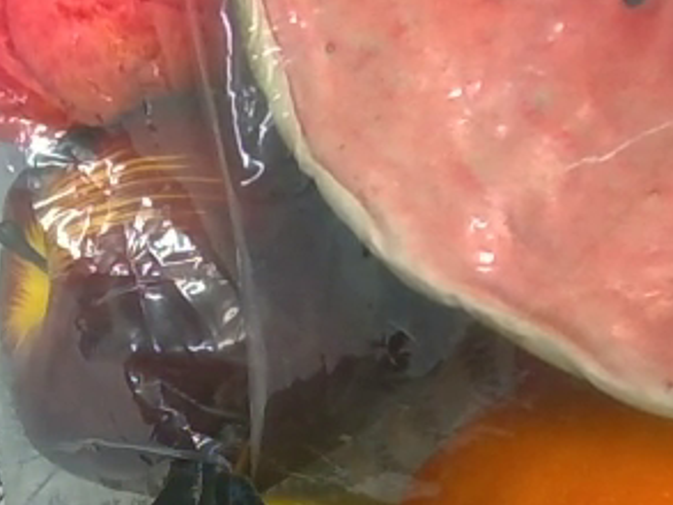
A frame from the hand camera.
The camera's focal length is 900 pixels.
In this image, the depth of point column 118, row 239 is roughly 5 inches.
The picture puts point column 354, row 164 at a depth of 5 inches.
Point column 435, row 53 is at a depth of 5 inches.
